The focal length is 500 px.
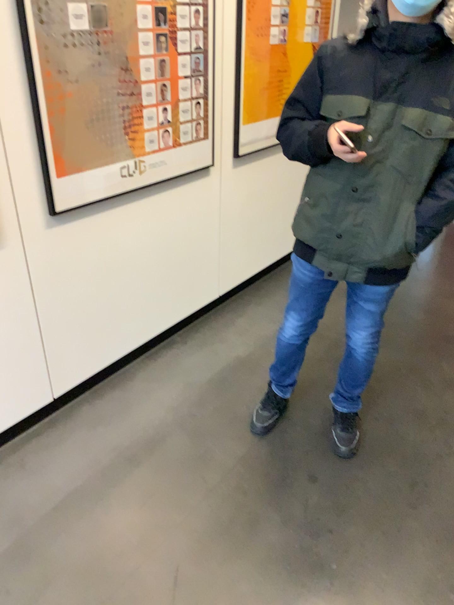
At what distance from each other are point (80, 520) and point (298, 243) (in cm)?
117

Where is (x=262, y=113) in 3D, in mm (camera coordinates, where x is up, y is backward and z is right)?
(962, -2646, 192)

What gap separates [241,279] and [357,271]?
1.49 metres

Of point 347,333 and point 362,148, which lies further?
point 347,333

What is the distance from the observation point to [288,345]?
1867 mm

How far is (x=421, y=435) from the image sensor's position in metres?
2.06

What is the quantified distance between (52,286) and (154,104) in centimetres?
82

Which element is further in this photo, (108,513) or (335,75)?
(108,513)

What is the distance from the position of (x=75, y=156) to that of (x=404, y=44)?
111 centimetres

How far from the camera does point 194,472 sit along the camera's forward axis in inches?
73.1

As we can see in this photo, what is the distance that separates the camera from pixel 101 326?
217 centimetres

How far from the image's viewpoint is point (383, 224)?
145cm

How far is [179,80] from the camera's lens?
6.86 ft

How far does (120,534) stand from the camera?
64.3 inches

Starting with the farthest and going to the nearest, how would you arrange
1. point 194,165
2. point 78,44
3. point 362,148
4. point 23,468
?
point 194,165 > point 23,468 > point 78,44 > point 362,148

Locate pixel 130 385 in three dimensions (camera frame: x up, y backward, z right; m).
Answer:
(-0.41, -2.30, -0.44)

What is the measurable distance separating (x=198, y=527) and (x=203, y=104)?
1.73m

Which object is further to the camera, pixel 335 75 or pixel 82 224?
pixel 82 224

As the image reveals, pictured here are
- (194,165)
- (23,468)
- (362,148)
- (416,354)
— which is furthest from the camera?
(416,354)

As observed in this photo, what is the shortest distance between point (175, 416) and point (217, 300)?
37.1 inches

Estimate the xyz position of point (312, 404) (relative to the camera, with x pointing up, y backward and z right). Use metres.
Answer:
(-0.47, -2.20, 0.38)

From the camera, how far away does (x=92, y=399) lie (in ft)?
7.20

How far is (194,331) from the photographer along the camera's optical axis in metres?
2.69
